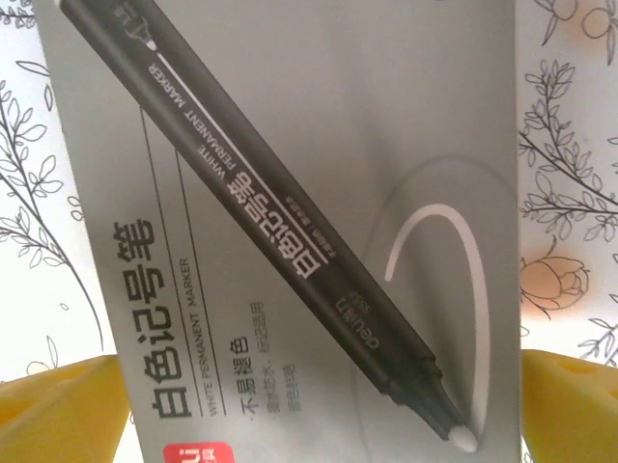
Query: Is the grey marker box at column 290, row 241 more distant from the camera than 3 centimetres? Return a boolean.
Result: true
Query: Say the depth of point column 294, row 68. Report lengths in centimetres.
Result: The range from the camera to point column 294, row 68 is 6.7 centimetres.
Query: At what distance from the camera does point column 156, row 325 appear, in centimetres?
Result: From the lens, point column 156, row 325 is about 7.8 centimetres away.
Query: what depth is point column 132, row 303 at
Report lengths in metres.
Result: The z-distance from the camera to point column 132, row 303 is 0.077 metres.
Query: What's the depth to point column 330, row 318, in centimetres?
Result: The distance between the lens and point column 330, row 318 is 7.5 centimetres.
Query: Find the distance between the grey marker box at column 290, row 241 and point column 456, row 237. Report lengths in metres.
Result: distance from the grey marker box at column 290, row 241 to point column 456, row 237 is roughly 0.032 metres
